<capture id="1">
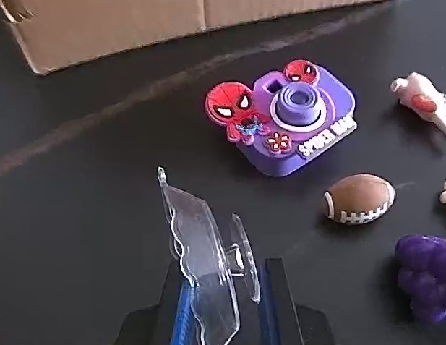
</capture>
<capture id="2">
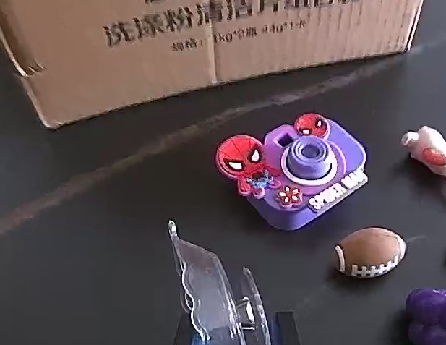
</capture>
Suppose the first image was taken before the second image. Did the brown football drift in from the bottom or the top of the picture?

The top.

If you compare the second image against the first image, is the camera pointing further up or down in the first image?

Down.

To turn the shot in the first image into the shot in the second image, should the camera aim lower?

No.

